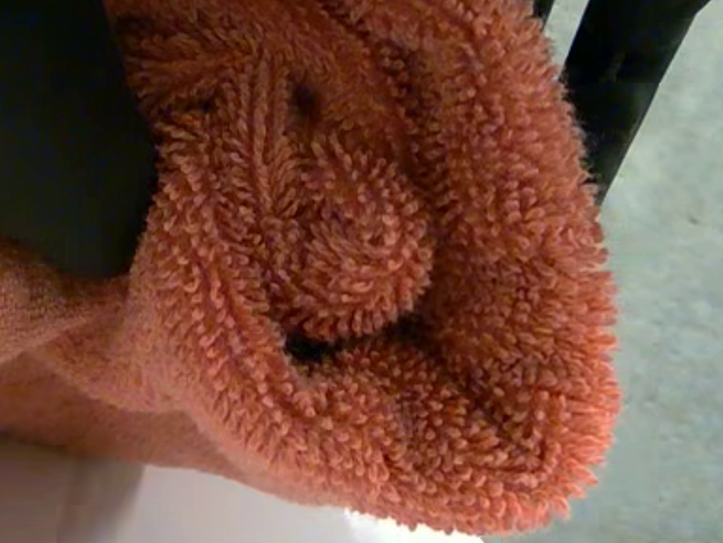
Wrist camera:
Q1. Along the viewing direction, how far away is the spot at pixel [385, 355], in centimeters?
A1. Approximately 9.7 cm.

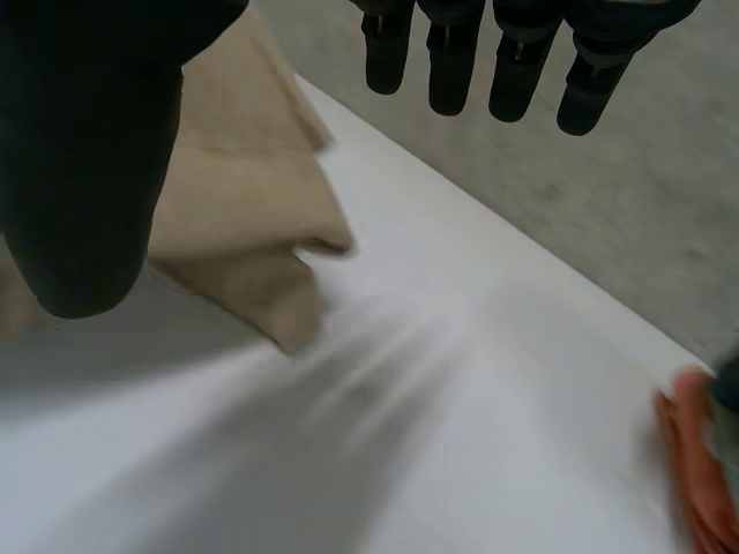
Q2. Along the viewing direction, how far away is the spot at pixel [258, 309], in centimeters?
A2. Approximately 27.5 cm.

